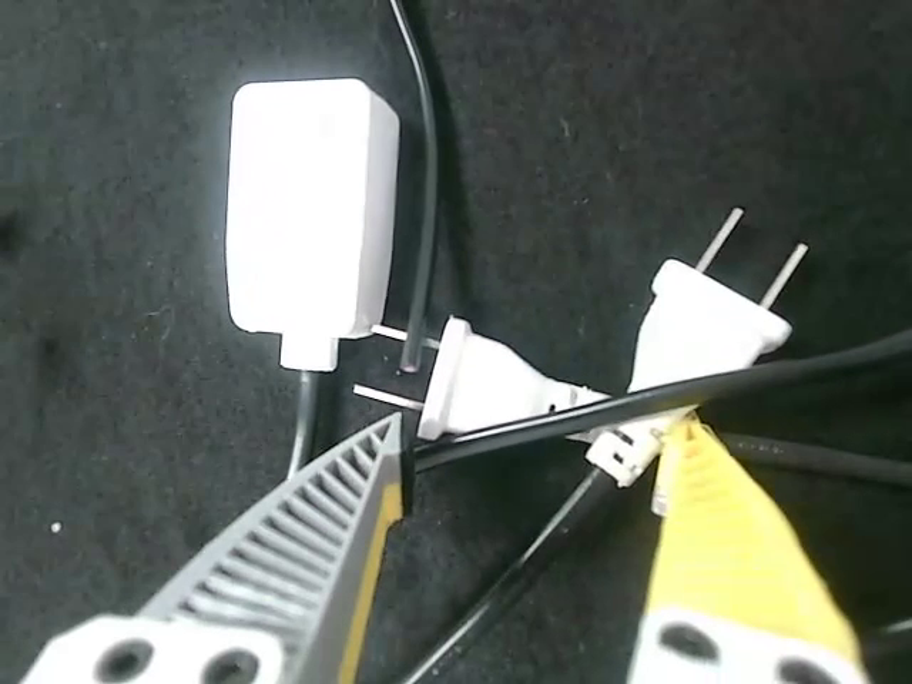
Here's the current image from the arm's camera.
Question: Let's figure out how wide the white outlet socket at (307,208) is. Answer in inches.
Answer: The white outlet socket at (307,208): about 1.3 inches.

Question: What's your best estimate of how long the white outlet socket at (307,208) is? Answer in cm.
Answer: 5.7 centimetres or so.

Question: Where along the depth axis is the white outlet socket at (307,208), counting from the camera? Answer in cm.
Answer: 12.6 centimetres or so.

